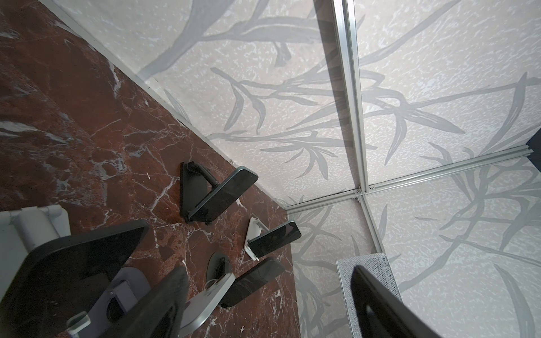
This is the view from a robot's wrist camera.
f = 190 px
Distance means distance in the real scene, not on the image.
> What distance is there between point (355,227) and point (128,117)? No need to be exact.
0.88 m
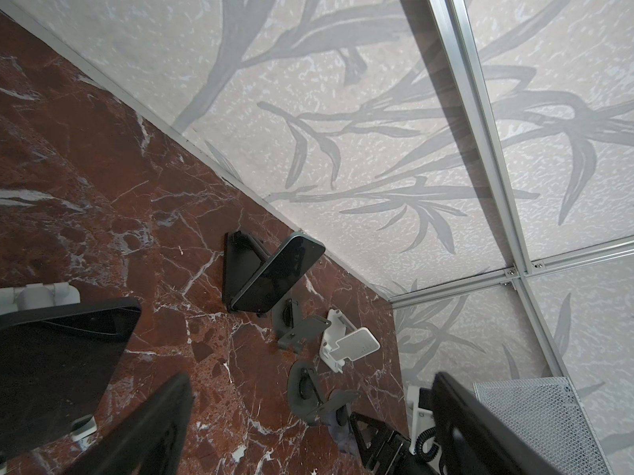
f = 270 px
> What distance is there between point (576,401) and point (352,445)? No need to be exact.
0.46 m
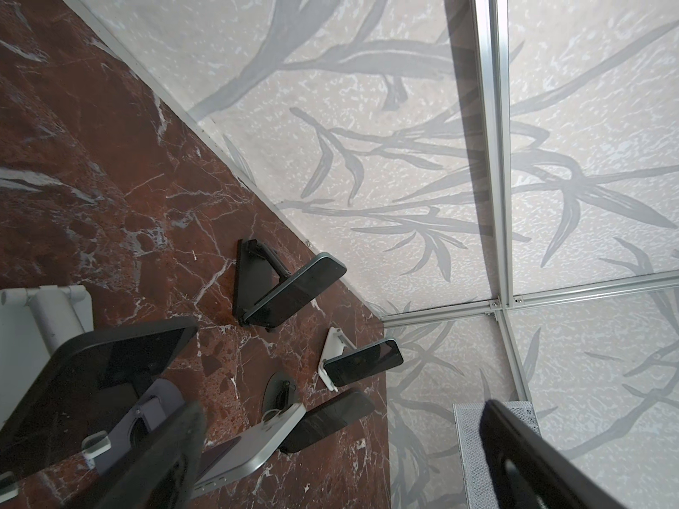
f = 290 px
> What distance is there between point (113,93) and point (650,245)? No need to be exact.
1.01 m
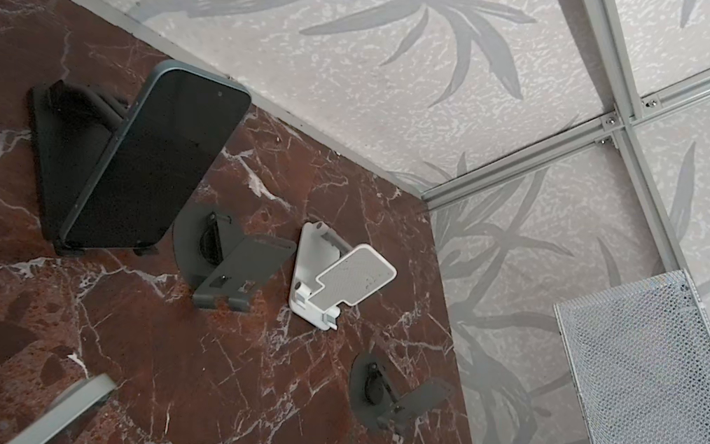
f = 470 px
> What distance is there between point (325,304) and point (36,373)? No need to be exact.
0.27 m
